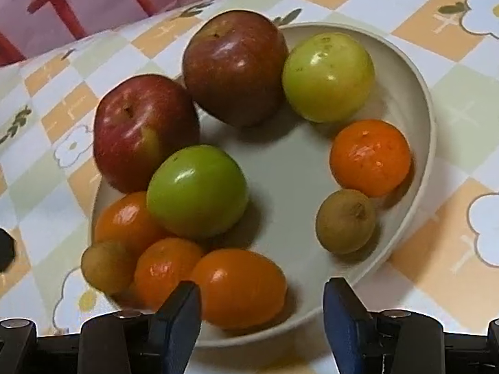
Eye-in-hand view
In the wrist camera image, does the beige plate at x=282, y=157 need to be moved right or left to be at the orange at x=370, y=151?
A: right B: left

A

is the orange at x=370, y=151 less than 1.6 cm across
A: No B: Yes

A

